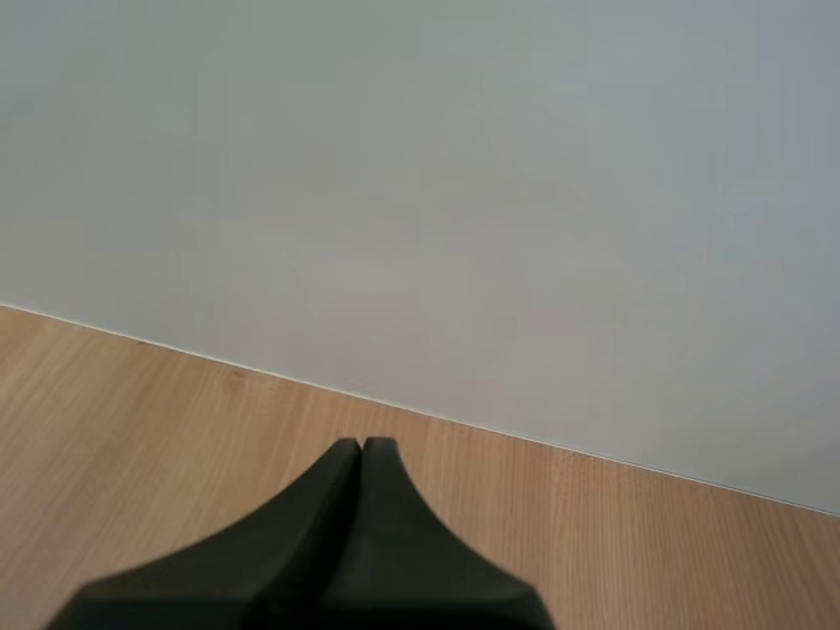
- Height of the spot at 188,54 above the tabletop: 206 mm.
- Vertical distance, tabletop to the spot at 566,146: 207 mm.
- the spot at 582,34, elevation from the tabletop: 244 mm.
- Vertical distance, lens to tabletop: 296 mm.
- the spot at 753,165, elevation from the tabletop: 218 mm.
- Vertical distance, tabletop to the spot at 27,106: 164 mm.
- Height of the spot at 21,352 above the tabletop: 0 mm.
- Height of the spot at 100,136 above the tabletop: 159 mm.
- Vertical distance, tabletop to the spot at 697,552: 0 mm.
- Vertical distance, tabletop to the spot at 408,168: 181 mm.
